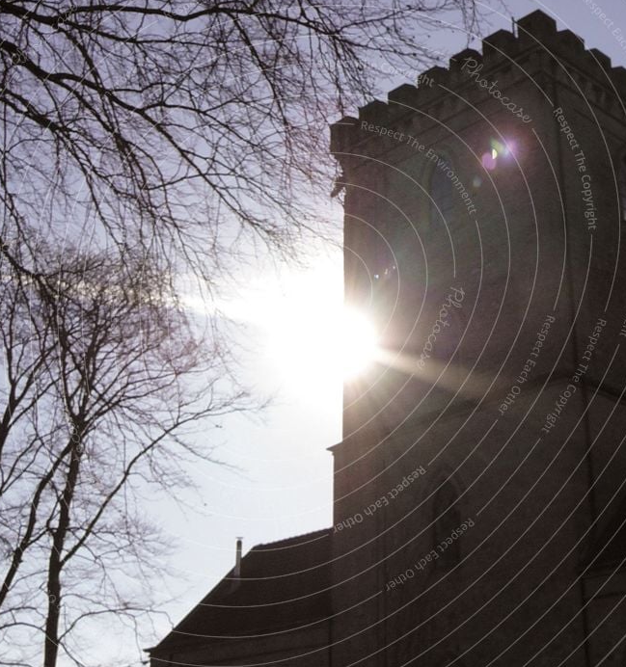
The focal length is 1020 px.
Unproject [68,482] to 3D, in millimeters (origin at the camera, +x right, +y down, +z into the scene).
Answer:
(-2553, 1553, 10594)

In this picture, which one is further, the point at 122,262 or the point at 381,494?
the point at 381,494

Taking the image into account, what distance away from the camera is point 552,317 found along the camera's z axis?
22761mm

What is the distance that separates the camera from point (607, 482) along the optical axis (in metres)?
22.5

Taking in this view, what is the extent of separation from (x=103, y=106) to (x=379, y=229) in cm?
1973

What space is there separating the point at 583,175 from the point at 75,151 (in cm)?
1972

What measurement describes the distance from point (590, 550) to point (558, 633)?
7.60 ft

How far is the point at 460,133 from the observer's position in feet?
83.5

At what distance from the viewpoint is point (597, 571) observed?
20.5 m

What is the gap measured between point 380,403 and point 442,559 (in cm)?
440

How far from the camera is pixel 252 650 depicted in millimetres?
28957

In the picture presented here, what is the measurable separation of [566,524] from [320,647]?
8.69 m

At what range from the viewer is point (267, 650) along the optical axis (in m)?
28.7

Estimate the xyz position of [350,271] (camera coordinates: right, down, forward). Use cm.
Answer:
(92, -152, 2489)

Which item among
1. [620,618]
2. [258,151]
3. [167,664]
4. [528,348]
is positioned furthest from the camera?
[167,664]

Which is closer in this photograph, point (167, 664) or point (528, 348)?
point (528, 348)

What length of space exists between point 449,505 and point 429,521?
1064mm

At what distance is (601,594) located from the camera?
19848 millimetres

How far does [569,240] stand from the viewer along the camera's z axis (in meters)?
23.4

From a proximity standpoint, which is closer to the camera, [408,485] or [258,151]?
[258,151]

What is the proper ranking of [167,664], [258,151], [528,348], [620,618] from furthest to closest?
[167,664] > [528,348] > [620,618] > [258,151]

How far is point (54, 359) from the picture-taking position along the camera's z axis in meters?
7.16

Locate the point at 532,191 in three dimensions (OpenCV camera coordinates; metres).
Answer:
(5.19, -3.36, 24.00)
